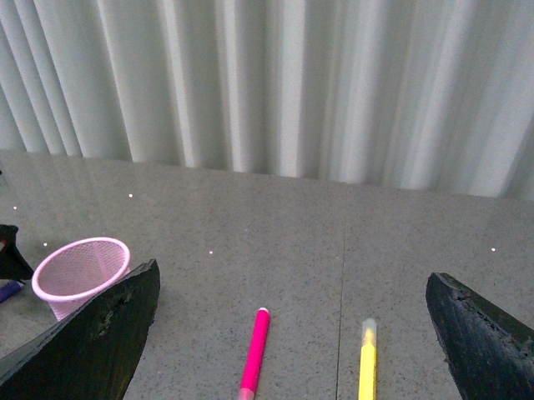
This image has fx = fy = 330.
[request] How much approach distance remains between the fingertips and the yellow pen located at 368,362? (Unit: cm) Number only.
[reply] 12.7
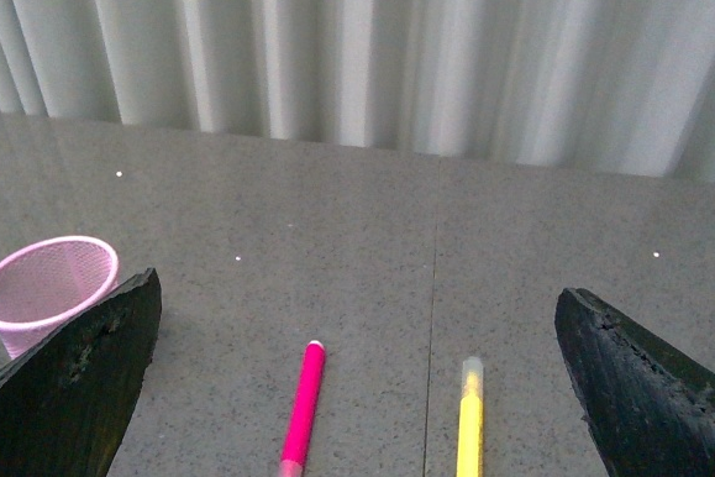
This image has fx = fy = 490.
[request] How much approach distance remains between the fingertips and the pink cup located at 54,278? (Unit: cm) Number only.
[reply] 20.5
